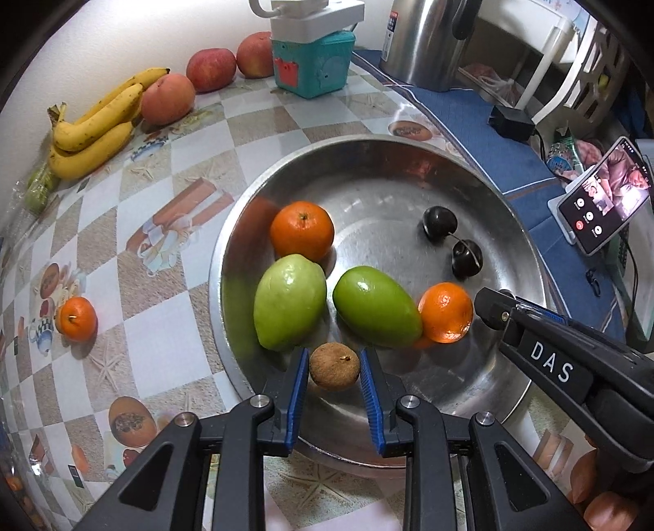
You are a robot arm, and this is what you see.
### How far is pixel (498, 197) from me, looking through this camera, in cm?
16.6cm.

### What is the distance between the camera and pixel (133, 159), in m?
0.194m.

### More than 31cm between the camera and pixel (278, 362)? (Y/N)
N.

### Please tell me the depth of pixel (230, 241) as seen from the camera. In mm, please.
137mm.

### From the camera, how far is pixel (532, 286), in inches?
5.9in.

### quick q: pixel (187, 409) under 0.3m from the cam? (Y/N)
Y.

